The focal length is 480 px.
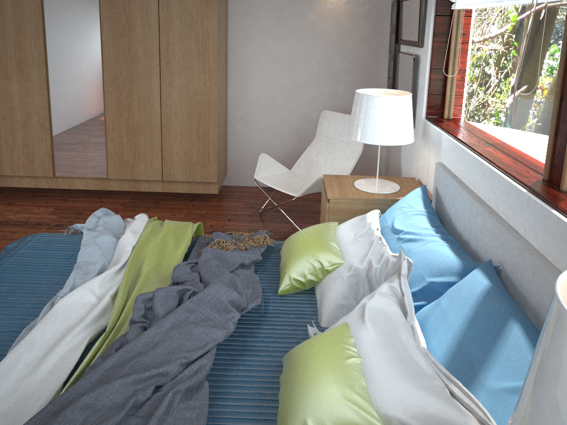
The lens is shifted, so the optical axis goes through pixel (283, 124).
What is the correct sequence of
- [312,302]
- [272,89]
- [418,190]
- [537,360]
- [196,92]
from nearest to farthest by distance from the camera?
[537,360] → [312,302] → [418,190] → [196,92] → [272,89]

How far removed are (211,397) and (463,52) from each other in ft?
7.31

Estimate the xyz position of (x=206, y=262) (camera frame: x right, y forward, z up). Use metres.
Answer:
(-0.34, 2.11, -0.60)

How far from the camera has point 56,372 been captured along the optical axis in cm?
156

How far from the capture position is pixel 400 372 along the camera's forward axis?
1332mm

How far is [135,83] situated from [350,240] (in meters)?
2.25

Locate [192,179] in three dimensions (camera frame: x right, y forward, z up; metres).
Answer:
(-0.72, 3.86, -0.43)

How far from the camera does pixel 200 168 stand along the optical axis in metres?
3.84

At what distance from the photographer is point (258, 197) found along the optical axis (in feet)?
13.8

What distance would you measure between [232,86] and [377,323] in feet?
9.92

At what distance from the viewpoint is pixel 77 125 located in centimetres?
380

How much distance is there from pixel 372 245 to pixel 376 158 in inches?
93.6

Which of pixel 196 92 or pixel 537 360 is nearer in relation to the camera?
pixel 537 360

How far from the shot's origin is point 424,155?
120 inches

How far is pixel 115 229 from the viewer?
2.62 m

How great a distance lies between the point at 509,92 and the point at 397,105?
0.64 meters

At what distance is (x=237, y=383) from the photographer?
1.61m

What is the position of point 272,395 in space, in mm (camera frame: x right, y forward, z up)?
(-35, 1554, -873)

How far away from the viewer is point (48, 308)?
1890mm

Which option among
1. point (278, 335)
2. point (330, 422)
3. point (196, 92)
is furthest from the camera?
point (196, 92)

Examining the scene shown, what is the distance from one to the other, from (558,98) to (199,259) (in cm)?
161

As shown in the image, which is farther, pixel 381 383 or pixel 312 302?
pixel 312 302

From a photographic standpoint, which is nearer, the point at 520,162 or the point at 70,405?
the point at 70,405
